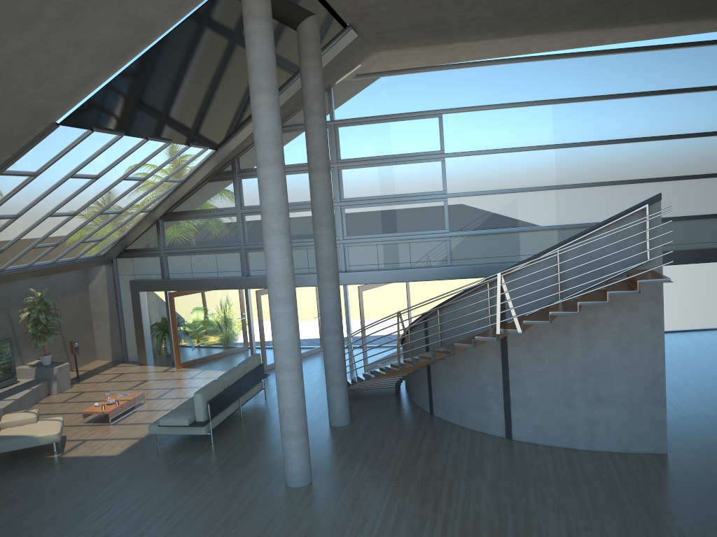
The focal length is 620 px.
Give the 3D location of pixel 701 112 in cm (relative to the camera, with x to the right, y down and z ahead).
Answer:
(743, -339, 1346)

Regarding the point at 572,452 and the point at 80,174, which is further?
the point at 80,174

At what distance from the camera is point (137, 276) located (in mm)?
16560

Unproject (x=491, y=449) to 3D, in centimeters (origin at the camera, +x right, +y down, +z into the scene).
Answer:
(199, 272, 932)

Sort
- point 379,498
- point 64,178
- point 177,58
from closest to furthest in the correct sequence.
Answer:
point 379,498
point 177,58
point 64,178

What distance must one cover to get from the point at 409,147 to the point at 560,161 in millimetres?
3326

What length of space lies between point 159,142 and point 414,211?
574cm

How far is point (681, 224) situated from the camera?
1369 centimetres

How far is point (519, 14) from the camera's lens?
1164 centimetres

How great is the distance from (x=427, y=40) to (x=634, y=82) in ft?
15.1

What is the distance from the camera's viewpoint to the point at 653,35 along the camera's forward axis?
14.1 m

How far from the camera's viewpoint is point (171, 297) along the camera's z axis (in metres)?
15.6

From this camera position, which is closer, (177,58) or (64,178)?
(177,58)

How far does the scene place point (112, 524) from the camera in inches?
309

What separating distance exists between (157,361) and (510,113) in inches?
435

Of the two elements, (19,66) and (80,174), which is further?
(80,174)

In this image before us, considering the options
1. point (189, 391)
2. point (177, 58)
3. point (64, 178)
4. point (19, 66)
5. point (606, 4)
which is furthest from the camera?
point (189, 391)

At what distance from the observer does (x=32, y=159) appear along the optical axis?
9207 mm

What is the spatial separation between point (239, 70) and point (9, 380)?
8.91 meters

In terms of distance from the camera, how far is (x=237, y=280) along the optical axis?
49.4 feet

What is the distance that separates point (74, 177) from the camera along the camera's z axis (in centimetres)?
1055

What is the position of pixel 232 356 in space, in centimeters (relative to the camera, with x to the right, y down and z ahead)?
(-338, 238, 1670)

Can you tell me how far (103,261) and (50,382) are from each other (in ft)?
11.6
